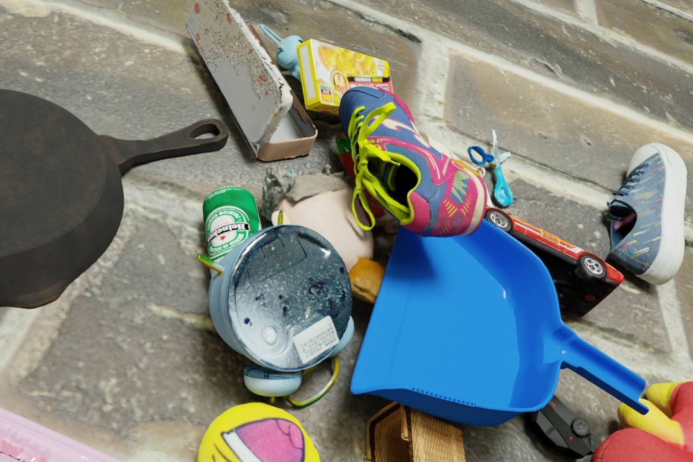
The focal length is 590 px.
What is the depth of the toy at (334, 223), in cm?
57.7
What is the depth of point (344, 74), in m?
0.695
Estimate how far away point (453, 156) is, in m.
0.692
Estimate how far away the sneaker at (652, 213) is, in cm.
77.2
